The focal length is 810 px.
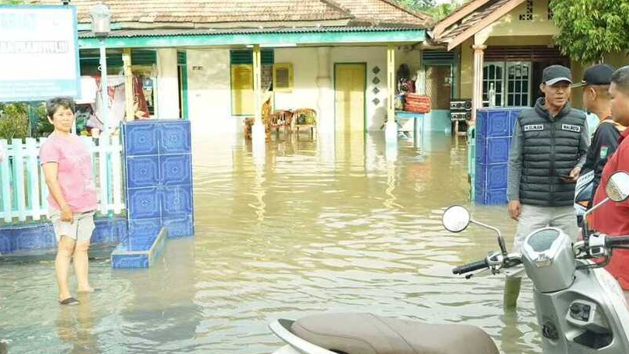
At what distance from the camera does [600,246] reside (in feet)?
9.93

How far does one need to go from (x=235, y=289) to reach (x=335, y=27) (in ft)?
46.4

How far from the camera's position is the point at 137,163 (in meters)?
7.77

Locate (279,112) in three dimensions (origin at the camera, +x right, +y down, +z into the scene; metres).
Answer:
(-0.96, -1.74, 21.92)

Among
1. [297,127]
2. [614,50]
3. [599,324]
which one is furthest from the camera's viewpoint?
[297,127]

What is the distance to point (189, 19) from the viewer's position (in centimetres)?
2090

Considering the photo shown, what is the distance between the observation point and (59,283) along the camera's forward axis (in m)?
6.04

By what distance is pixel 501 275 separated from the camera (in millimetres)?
6625

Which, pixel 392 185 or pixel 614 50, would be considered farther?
pixel 614 50

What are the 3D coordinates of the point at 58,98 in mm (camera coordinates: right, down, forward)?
(-1912, -583, 6025)

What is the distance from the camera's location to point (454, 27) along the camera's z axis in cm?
2100

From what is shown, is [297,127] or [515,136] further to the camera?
[297,127]

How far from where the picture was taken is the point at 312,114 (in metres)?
22.1

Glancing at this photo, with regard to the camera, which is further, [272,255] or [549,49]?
[549,49]

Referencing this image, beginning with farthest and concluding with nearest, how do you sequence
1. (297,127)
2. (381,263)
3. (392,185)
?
(297,127) → (392,185) → (381,263)

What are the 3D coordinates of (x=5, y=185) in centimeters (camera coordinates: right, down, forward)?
(-291, 8, 759)

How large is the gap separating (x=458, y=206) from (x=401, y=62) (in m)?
21.7

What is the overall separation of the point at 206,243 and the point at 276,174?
5.34m

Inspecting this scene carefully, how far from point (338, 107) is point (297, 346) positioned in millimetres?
21082

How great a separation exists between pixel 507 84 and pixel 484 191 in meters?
12.9

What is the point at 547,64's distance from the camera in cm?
2183

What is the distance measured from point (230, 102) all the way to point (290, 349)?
67.9ft

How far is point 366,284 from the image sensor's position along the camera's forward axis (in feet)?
21.3
